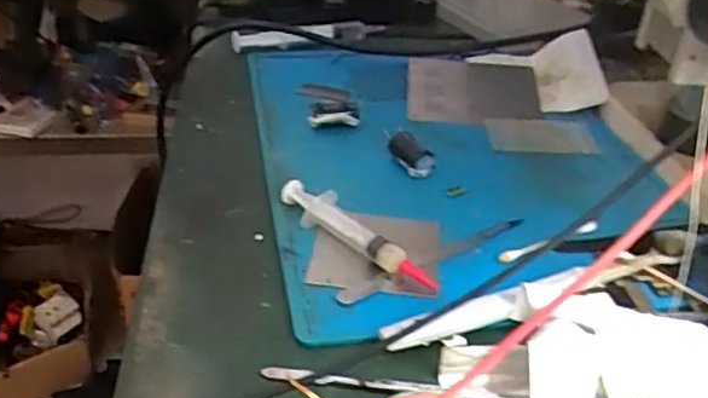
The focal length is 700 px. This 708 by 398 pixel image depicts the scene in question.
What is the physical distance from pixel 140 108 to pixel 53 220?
0.73m

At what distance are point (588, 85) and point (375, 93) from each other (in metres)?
0.16

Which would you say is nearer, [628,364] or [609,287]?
[628,364]

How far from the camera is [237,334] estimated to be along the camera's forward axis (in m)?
0.32

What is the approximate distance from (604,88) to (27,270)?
1.24 metres

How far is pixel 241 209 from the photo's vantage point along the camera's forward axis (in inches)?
15.80

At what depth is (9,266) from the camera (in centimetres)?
141.5

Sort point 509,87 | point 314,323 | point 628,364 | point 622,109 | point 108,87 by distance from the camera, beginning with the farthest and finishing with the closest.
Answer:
point 108,87 > point 509,87 > point 622,109 > point 314,323 > point 628,364

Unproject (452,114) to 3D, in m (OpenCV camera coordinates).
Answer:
(0.074, -0.063, 0.524)

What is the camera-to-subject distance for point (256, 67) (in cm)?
58.8

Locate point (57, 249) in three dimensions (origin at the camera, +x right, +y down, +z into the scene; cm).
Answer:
(-59.3, 10.2, 139.0)

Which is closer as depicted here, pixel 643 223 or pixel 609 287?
pixel 643 223

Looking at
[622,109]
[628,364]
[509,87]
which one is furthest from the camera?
[509,87]

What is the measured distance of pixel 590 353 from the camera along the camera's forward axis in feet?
0.96

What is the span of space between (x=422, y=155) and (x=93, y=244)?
126.6 centimetres

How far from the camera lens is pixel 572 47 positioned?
0.52 m

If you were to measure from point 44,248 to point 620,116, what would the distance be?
1229 mm

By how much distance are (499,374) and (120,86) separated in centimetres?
84.1

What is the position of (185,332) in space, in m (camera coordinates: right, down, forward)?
(-0.078, 0.061, 0.319)

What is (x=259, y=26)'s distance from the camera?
587 mm

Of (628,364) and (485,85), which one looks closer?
(628,364)

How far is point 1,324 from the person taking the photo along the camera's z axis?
1243 mm

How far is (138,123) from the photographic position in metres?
0.97
